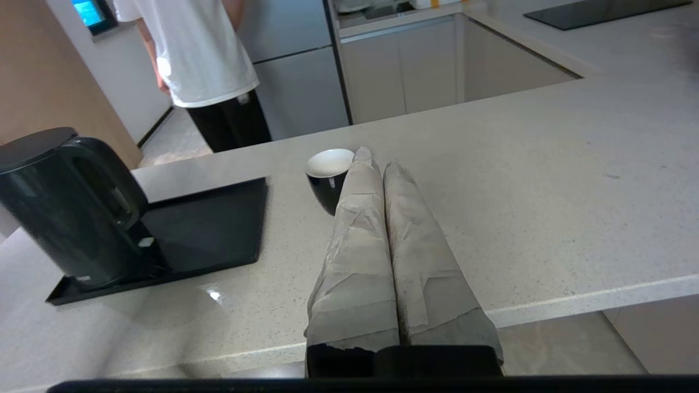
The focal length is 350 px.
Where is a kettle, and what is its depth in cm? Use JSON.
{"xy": [71, 192], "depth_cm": 50.1}
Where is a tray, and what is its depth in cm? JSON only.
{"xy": [202, 224], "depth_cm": 68.6}
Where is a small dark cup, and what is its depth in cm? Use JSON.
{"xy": [329, 164], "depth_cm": 64.3}
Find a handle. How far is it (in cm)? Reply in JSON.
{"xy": [86, 149], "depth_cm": 48.4}
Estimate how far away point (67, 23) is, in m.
2.646
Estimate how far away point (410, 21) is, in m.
1.884
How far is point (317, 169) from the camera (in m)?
0.635
